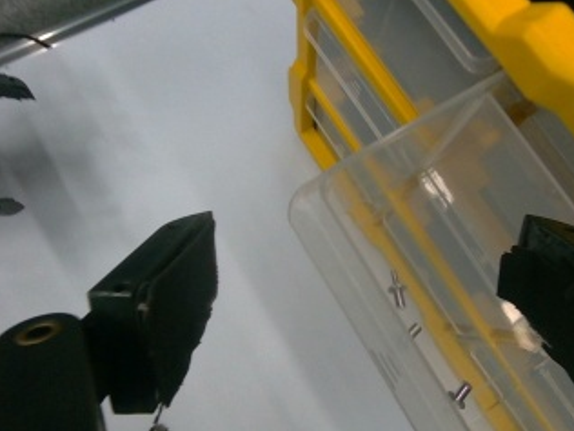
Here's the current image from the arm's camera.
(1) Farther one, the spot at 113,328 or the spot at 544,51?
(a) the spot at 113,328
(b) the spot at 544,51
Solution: (b) the spot at 544,51
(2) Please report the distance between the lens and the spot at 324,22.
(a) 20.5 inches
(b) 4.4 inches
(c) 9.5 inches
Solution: (c) 9.5 inches
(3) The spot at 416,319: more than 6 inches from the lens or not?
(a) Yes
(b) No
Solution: (a) Yes
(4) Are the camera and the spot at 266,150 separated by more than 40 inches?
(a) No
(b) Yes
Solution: (a) No
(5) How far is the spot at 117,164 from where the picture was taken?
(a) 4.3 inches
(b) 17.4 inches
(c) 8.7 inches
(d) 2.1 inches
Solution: (b) 17.4 inches
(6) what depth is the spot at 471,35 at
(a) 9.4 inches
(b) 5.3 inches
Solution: (b) 5.3 inches
